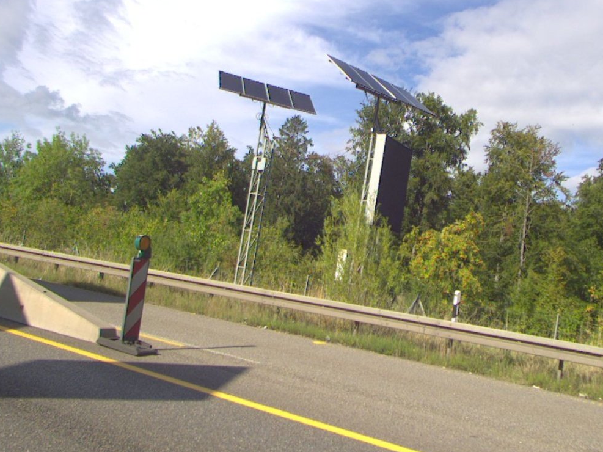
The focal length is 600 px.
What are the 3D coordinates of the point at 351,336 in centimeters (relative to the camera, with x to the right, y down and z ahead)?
(99, 208, 1160)

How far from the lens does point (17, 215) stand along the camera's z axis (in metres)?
39.0

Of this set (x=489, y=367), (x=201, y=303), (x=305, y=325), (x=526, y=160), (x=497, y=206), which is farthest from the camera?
(x=497, y=206)

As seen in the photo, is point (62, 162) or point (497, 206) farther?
point (497, 206)

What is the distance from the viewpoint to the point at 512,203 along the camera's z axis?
56.7m

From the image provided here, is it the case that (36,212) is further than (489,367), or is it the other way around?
(36,212)

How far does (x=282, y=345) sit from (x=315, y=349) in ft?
1.88

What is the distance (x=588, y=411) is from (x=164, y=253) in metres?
22.1

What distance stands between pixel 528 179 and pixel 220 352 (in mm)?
51652

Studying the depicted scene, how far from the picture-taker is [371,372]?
867 centimetres

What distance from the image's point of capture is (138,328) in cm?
817

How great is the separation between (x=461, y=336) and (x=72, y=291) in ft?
30.4

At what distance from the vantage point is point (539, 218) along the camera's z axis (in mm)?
57229

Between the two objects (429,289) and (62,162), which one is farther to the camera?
(62,162)

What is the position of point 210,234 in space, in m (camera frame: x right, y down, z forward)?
(-4.59, 0.44, 31.18)

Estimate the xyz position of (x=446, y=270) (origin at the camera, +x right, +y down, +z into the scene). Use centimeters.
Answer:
(538, 158, 2191)

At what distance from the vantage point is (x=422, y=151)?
6774 cm

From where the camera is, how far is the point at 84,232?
37086 millimetres

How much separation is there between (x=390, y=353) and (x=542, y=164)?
176ft

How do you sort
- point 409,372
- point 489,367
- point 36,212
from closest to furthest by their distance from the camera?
point 409,372, point 489,367, point 36,212

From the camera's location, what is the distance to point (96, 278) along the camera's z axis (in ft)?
54.8

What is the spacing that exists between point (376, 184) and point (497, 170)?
187 feet

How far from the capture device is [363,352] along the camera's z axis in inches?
417
